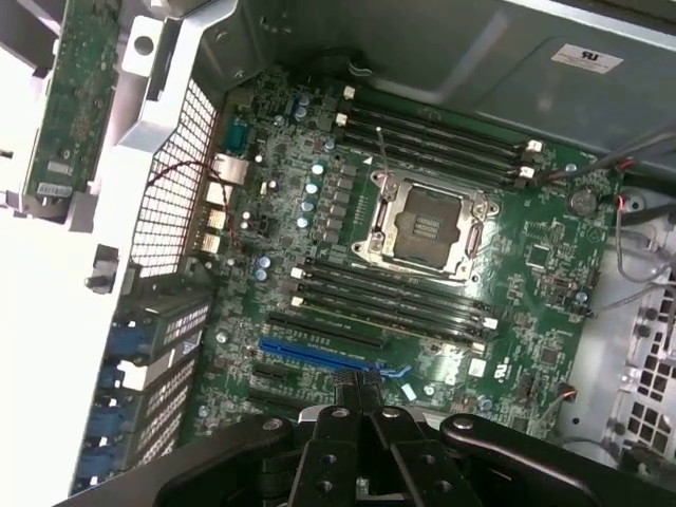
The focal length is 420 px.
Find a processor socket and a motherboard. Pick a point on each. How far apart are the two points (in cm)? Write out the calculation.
Processor socket: pixel (428, 221), depth ≈ 32.4 cm
Motherboard: pixel (388, 237), depth ≈ 32.0 cm
Difference in the image plane ≈ 3.4 cm
Depth difference = 32.4 - 32.0 = 0.4 cm
Straight-line distance = sqrt(difference in the image plane^2 + depth difference^2) = sqrt(3.4^2 + 0.4^2) = 3.4 cm
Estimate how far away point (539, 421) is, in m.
0.33
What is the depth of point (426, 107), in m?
0.32
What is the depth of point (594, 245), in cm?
33.2
